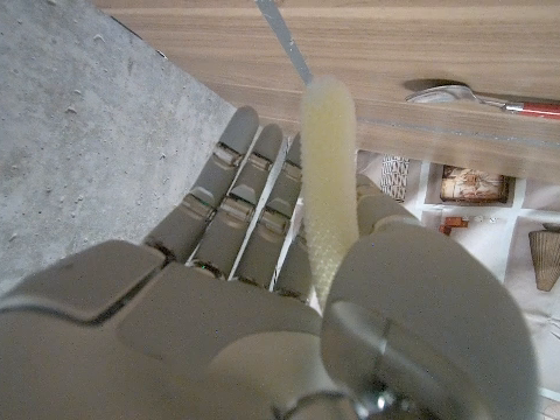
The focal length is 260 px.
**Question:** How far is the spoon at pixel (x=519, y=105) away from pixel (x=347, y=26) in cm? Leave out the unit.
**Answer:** 19.3

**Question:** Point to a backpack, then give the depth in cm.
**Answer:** No backpack in this image.

